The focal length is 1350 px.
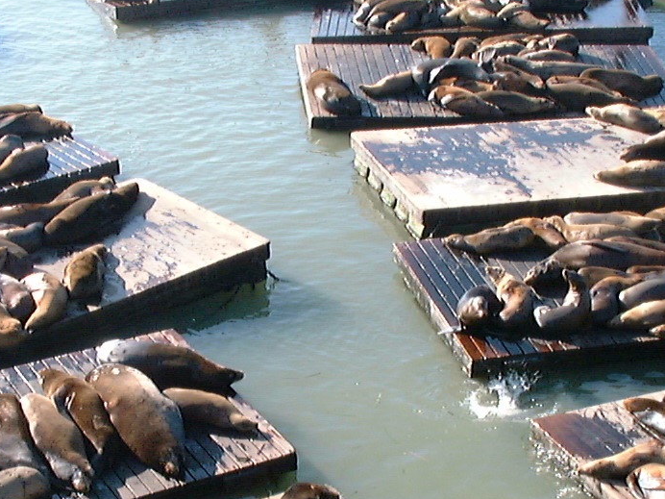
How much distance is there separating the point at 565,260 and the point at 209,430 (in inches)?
125

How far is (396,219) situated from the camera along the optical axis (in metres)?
11.6

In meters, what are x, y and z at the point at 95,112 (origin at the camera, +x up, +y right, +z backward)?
(1.39, -2.41, -14.01)

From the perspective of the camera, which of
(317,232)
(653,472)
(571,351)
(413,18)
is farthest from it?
(413,18)

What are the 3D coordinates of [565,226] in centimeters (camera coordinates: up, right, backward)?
(18, 180, -1033)

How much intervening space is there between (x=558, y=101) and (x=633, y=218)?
3258mm

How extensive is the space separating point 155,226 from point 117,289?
3.61 ft

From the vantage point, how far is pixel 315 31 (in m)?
15.9

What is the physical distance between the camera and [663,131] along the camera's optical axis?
12.1m

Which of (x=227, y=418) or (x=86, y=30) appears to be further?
(x=86, y=30)

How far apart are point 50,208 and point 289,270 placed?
1930 millimetres

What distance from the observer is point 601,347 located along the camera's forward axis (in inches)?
356

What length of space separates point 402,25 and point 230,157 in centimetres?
375

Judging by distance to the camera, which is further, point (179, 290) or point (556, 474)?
point (179, 290)

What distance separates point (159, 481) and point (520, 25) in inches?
373

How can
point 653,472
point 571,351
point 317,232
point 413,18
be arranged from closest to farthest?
point 653,472 < point 571,351 < point 317,232 < point 413,18

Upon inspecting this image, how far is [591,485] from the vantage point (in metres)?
7.57

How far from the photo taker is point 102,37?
651 inches

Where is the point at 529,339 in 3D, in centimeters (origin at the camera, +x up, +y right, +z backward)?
(-62, 134, -912)

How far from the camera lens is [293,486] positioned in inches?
275

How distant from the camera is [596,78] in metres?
13.7

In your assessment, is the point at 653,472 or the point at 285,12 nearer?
the point at 653,472

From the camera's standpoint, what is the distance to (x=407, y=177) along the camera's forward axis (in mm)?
11574
